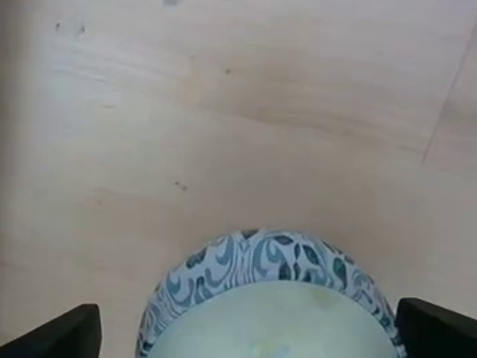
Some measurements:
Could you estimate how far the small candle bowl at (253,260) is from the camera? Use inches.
In this image, the depth of the small candle bowl is roughly 3.5 inches.

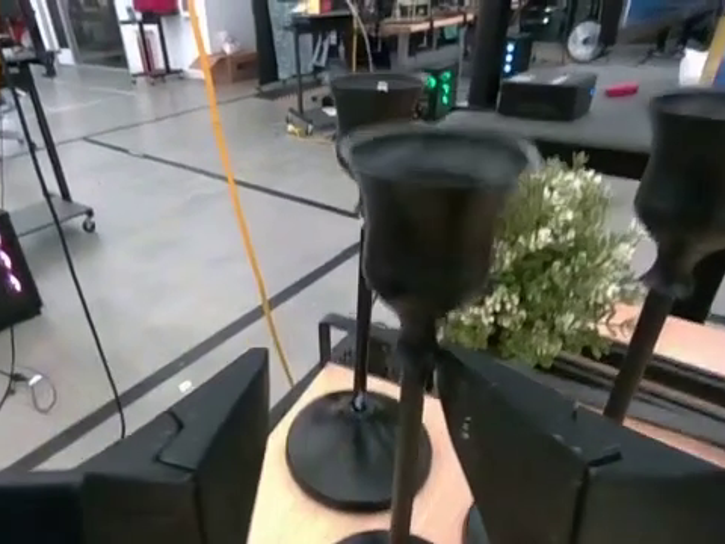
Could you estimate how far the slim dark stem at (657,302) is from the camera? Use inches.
In this image, the depth of the slim dark stem at (657,302) is roughly 4.7 inches.

